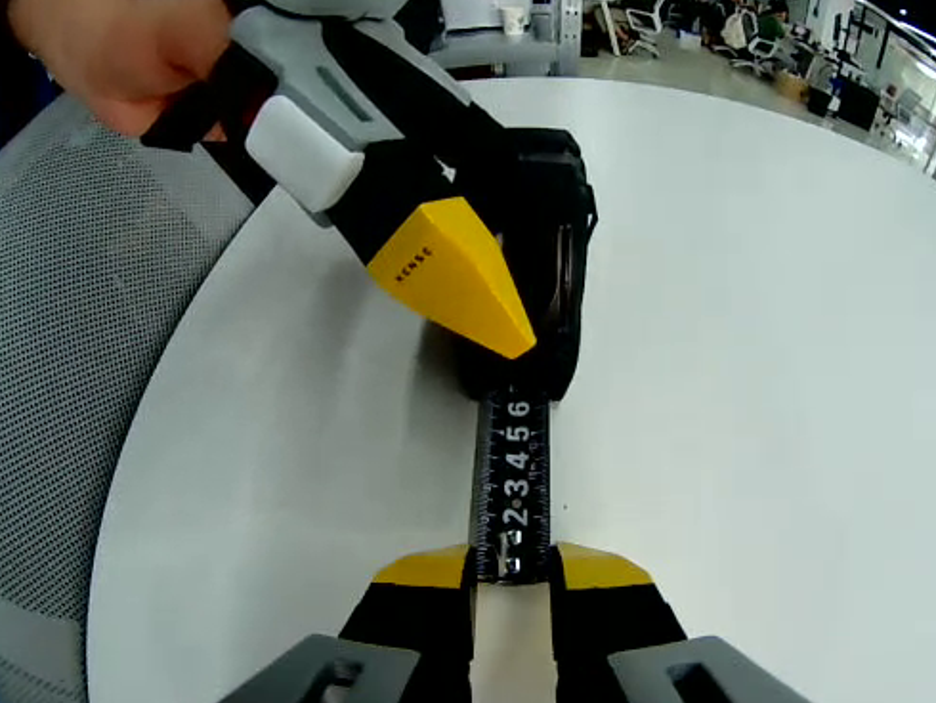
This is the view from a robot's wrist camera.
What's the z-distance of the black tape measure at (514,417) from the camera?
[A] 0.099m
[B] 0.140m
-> B
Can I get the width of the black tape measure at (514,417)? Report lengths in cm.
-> 2.3cm
